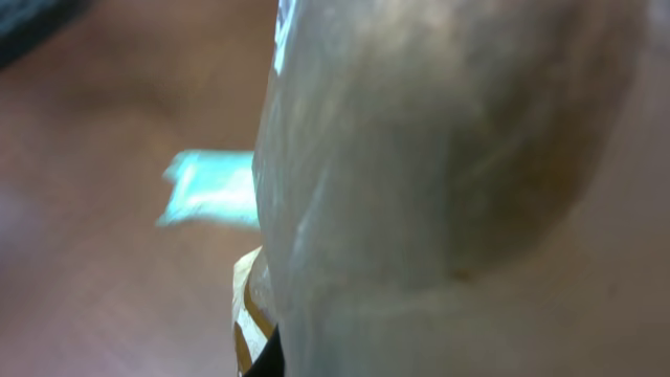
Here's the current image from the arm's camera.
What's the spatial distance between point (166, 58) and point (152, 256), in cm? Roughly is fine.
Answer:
About 29 cm.
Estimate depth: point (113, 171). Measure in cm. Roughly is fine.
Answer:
About 43 cm from the camera.
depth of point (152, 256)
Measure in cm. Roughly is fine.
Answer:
That's 39 cm.
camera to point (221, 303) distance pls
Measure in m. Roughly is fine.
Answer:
Its depth is about 0.36 m.
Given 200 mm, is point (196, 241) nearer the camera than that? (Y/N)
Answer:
N
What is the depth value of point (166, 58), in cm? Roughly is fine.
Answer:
Somewhere near 49 cm.
